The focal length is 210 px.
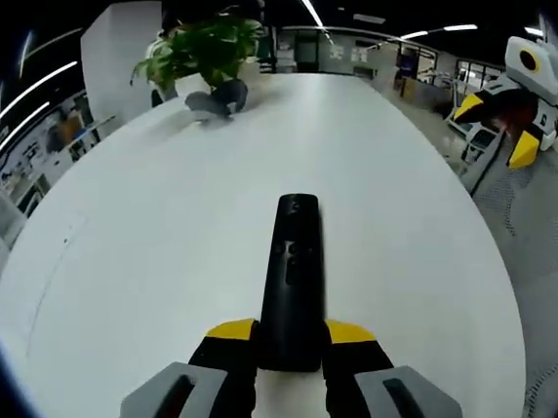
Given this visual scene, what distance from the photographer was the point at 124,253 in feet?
0.564

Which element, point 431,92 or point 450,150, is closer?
point 450,150

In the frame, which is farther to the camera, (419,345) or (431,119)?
(431,119)

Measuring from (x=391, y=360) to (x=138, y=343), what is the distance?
0.602 ft

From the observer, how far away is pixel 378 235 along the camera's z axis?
0.548ft

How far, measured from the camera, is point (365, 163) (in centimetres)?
25.5

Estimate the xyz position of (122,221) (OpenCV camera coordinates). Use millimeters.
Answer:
(-204, 14, 210)

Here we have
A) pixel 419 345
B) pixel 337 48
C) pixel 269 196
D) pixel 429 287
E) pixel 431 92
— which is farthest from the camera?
pixel 337 48

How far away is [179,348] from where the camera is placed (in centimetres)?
10.7

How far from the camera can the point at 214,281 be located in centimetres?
14.8

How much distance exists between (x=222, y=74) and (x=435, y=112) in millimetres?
4472

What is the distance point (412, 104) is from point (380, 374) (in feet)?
15.153

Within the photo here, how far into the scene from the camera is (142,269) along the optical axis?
158 millimetres

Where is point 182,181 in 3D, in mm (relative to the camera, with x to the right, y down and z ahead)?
(-131, -38, 257)

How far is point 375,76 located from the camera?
4096 mm

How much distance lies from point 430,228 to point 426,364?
5.20 inches

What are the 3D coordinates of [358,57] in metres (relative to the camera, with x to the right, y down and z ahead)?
(2.068, -4.175, 4.200)

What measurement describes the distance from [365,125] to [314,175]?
227 millimetres

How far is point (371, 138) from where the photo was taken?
12.45 inches

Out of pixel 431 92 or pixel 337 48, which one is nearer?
pixel 431 92

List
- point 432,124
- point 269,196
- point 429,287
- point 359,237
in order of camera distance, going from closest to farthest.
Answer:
point 429,287, point 359,237, point 269,196, point 432,124

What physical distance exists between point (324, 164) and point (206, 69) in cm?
41.9

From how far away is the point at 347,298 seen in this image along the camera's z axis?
0.129 meters
